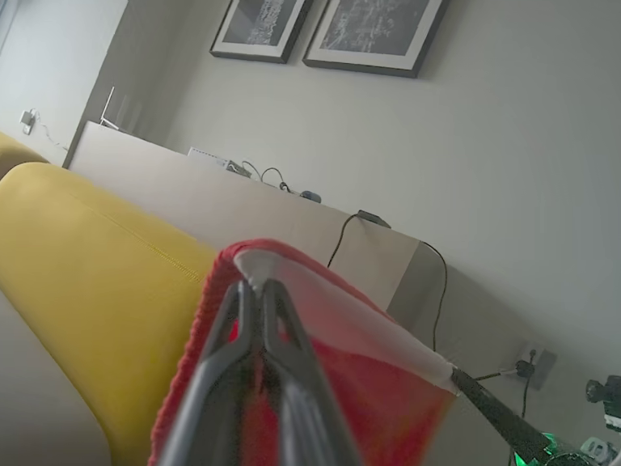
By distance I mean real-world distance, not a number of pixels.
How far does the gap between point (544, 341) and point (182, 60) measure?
1.68 m

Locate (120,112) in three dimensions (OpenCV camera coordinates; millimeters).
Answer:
(-830, -533, 1620)

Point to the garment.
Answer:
(376, 401)

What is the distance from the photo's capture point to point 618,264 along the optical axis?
0.91 metres

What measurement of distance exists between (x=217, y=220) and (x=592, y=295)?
2.923 ft

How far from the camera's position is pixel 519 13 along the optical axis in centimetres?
112.5

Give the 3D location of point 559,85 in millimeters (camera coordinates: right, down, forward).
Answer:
(607, -365, 1044)

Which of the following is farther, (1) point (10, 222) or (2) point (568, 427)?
(1) point (10, 222)

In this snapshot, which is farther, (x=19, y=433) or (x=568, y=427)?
(x=568, y=427)

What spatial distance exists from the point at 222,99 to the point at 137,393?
1207 millimetres

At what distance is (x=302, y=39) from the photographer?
143.1 cm

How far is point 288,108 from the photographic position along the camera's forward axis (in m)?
1.39

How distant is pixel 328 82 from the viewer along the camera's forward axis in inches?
52.71

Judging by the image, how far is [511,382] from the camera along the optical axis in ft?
2.97

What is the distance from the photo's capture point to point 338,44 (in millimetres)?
1334

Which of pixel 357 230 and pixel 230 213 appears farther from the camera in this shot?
pixel 230 213

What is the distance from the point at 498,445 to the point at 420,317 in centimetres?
29.6

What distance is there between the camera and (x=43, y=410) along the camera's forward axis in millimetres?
605
